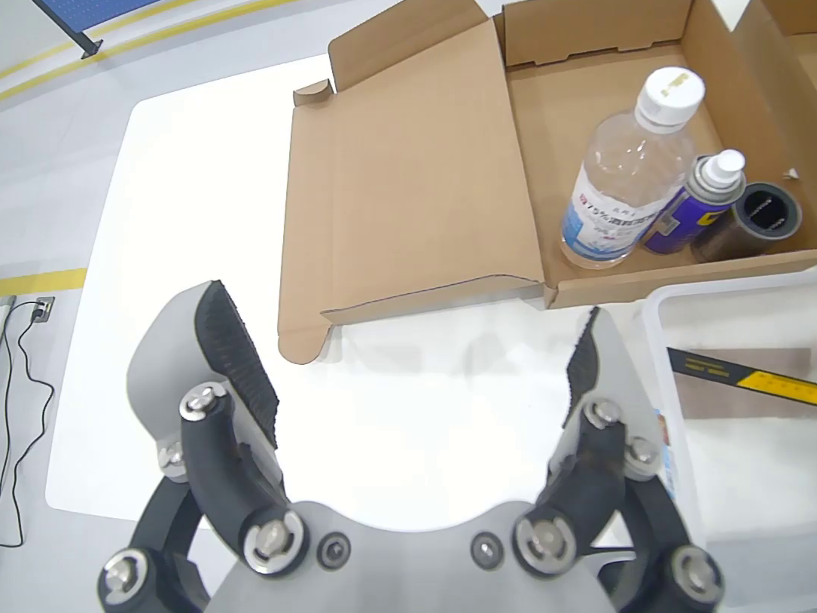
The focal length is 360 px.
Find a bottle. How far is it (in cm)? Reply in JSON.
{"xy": [641, 153], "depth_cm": 21.2}
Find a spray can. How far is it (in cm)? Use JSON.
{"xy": [714, 184], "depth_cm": 24.5}
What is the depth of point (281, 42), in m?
1.73
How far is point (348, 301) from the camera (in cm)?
36.4
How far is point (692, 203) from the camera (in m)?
0.26
